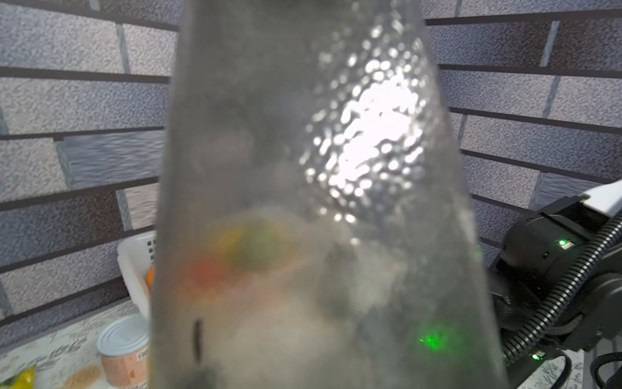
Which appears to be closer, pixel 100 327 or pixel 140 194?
pixel 100 327

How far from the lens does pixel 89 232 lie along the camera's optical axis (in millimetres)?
560

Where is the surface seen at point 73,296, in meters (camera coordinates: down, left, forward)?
(0.178, 0.435, 0.563)

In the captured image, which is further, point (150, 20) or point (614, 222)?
point (150, 20)

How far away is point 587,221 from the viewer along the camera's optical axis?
199 mm

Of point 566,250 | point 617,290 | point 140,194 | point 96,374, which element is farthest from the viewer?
point 140,194

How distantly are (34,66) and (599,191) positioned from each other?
698mm

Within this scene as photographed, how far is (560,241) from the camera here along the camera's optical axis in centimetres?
19.4

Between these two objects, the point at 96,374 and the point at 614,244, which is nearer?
the point at 614,244

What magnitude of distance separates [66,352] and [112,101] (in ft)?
1.285

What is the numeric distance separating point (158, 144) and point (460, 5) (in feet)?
2.255

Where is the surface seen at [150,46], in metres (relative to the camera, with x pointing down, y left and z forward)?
(-0.247, 0.286, 0.566)

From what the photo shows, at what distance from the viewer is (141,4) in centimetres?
54.3

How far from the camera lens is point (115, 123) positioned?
1.814 ft

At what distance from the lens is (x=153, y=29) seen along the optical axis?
564 mm

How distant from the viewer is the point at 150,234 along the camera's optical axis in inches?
24.02

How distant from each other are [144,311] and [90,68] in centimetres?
37.8

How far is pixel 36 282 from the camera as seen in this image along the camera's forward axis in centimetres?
52.2

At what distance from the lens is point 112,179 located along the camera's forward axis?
0.569m

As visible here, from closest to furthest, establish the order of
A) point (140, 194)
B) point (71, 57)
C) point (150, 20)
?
1. point (71, 57)
2. point (150, 20)
3. point (140, 194)

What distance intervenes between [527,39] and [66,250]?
3.048ft

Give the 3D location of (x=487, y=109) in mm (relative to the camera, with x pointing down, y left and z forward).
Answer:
(-174, -390, 619)

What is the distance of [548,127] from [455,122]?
0.599 feet
